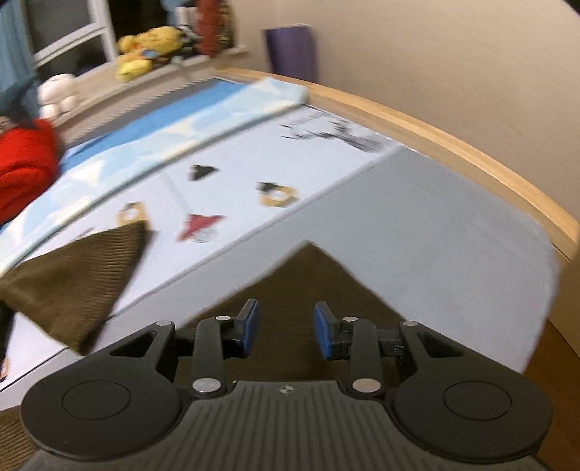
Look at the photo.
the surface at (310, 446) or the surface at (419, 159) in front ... the surface at (310, 446)
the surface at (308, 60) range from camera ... 1042 mm
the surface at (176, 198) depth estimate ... 467 mm
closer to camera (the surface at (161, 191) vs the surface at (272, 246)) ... the surface at (272, 246)
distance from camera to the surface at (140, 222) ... 402 mm
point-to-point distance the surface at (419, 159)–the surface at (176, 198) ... 470 mm
